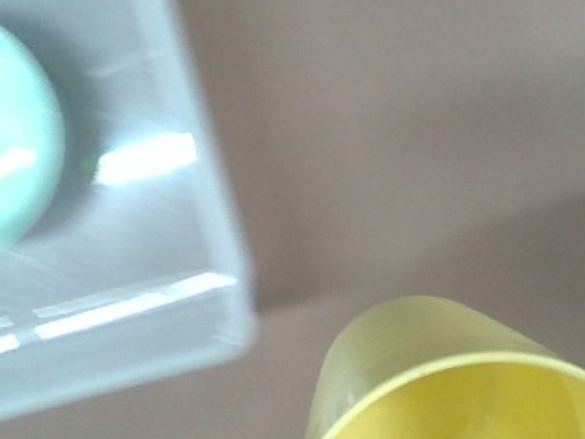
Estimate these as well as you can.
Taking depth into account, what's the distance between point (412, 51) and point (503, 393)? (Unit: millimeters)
About 199 mm.
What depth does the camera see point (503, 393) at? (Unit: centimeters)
About 22.9 cm.
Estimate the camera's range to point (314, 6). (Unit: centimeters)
About 36.8 cm.
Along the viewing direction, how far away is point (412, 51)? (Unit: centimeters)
About 36.9 cm.
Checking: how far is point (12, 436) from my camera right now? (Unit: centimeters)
About 40.3 cm.
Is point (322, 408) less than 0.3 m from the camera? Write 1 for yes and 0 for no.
1
